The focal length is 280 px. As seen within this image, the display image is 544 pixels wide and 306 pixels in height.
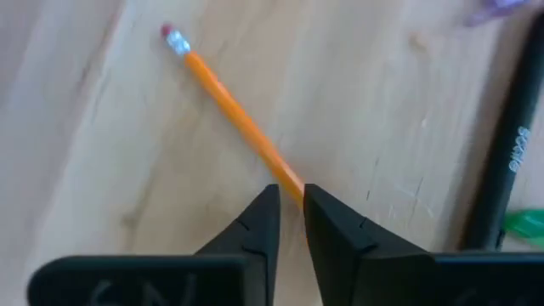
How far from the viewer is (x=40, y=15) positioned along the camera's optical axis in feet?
0.477

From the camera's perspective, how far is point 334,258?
0.240ft

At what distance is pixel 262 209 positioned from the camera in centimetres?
8.0

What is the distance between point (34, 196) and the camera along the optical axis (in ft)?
0.446

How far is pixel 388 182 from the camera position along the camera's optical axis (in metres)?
0.120

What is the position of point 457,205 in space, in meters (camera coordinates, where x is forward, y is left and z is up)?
(0.116, -0.079, -0.022)

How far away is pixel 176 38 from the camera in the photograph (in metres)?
0.135

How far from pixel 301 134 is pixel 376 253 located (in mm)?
74

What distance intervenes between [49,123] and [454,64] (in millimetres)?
196

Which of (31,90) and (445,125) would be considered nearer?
(445,125)

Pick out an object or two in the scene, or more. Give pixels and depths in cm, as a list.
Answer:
- orange pencil (229,107): 12.3 cm
- dark pen (508,161): 10.8 cm

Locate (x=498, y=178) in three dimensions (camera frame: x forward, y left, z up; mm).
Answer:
(108, -90, -10)

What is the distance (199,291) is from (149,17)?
14.5cm

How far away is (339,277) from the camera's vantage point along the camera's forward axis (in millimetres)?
70

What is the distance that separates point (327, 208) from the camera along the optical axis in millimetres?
82

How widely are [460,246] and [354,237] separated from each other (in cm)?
7.9
